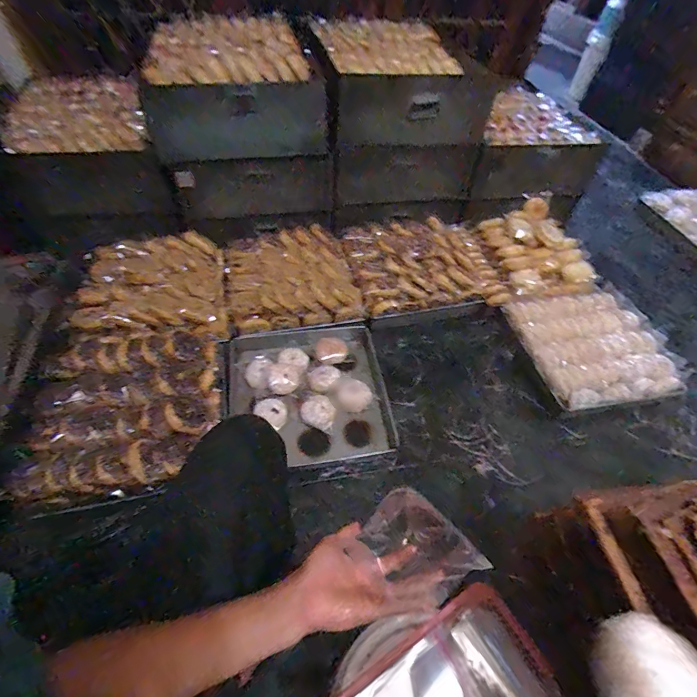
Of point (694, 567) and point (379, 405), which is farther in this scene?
point (379, 405)

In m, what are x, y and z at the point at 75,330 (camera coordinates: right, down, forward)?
(-0.743, -0.049, 1.060)

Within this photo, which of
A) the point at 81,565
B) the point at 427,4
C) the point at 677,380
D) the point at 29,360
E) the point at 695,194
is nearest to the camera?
the point at 81,565

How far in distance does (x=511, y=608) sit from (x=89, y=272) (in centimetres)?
137.0

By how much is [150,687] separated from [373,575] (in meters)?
0.212

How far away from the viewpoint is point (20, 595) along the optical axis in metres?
0.754

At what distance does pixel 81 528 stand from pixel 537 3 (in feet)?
7.784

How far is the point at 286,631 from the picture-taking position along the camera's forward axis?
1.114 ft

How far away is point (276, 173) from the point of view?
4.273 feet

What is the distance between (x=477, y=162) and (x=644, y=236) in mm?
874

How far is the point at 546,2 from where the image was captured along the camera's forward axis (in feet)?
5.271

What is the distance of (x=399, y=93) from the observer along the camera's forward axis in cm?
121.0

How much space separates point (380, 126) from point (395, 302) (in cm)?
59.5

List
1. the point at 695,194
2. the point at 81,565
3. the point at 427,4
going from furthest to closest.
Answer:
the point at 695,194 > the point at 427,4 > the point at 81,565

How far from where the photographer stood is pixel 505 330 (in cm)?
125.1

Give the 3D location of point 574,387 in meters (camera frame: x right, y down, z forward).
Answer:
(0.613, 0.105, 1.057)

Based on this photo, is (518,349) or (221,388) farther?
(518,349)

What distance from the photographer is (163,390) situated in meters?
0.946

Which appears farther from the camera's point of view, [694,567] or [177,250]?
[177,250]

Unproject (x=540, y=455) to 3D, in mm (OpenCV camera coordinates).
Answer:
(524, 290, 1060)

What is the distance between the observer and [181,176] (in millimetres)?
1137

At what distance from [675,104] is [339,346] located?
233.0 centimetres

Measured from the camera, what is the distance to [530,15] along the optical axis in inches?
64.51
